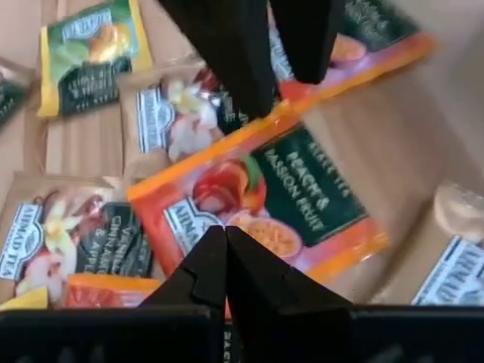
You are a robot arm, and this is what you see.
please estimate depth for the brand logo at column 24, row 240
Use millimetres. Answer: ~141mm
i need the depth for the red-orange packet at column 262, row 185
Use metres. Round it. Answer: ~0.13m
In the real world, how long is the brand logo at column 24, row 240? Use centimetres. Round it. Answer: ~3cm
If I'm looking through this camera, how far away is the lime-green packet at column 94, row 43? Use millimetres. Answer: ~187mm
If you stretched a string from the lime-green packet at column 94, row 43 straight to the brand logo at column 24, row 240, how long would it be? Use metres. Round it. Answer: ~0.12m
